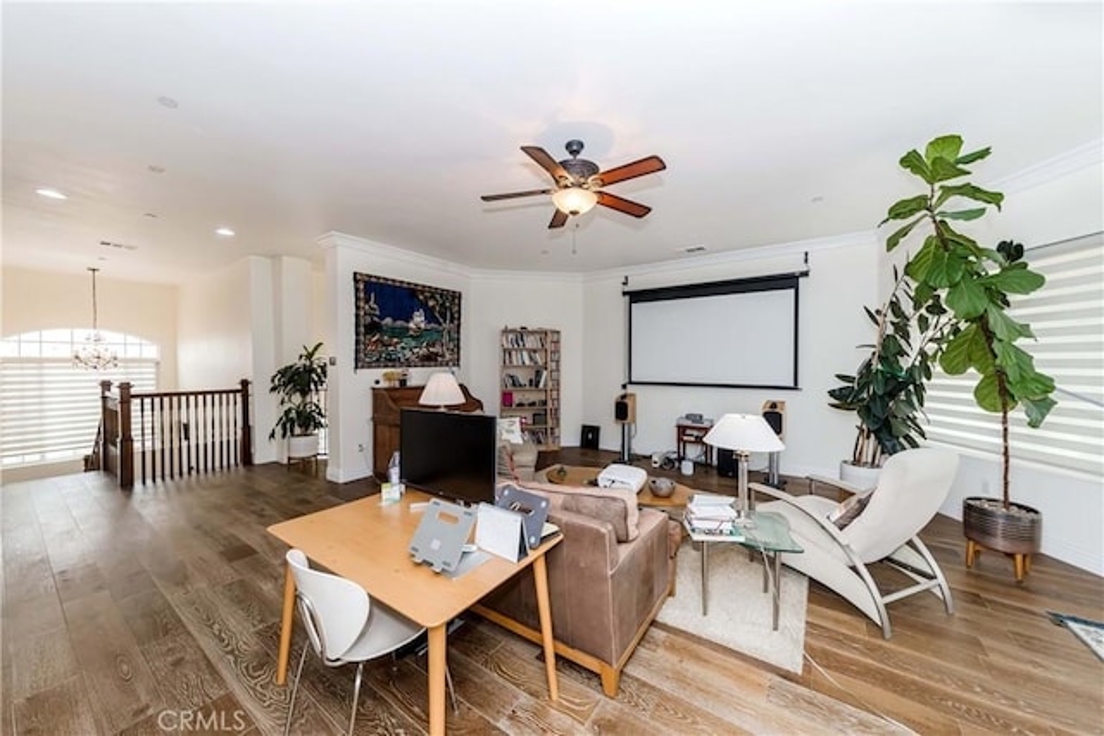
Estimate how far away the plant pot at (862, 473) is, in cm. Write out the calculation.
Opposite edges: (839, 469), (878, 476)
Physical size ≈ 36.4 cm
Apparent size = sqrt((878 - 839)^2 + (476 - 469)^2) = 40 px
Focal length ≈ 410 px
Distance = focal length * physical size / apparent size = 410 * 36.4 / 40 = 373.1 cm
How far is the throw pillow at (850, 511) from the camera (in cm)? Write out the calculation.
Opposite edges: (834, 525), (873, 488)
Physical size ≈ 31.9 cm
Apparent size = sqrt((873 - 834)^2 + (525 - 488)^2) = 54 px
Distance = focal length * physical size / apparent size = 410 * 31.9 / 54 = 242.2 cm
